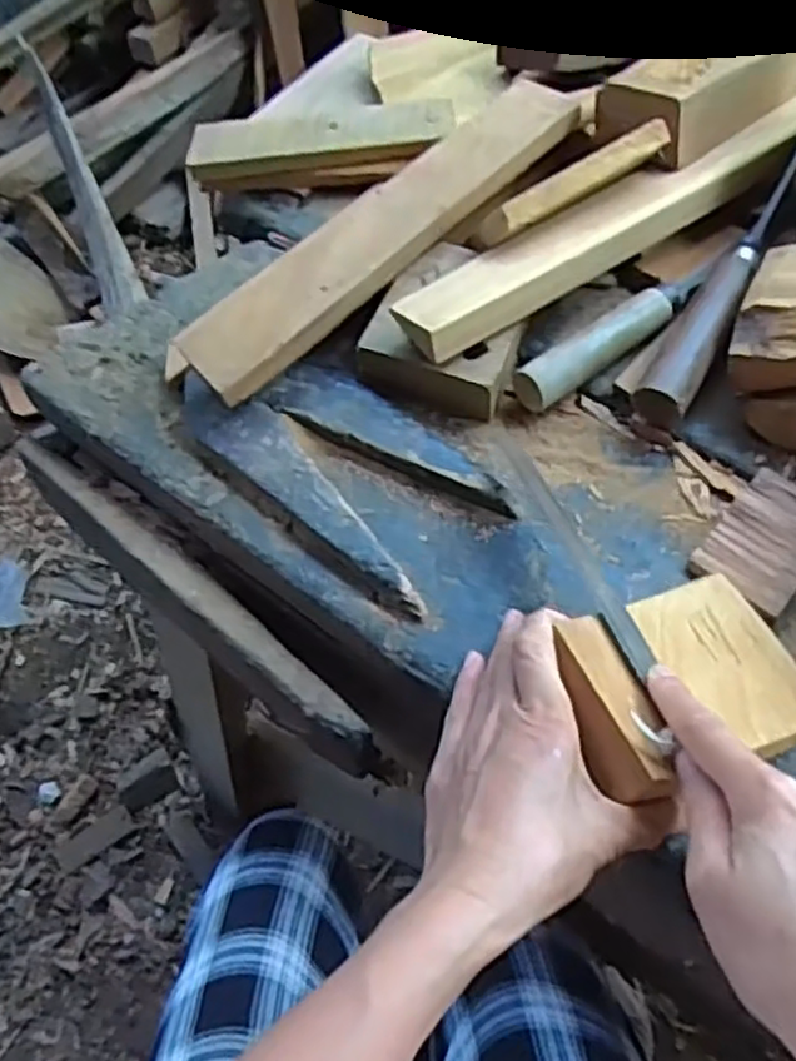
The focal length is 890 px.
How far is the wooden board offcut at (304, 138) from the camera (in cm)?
67.2
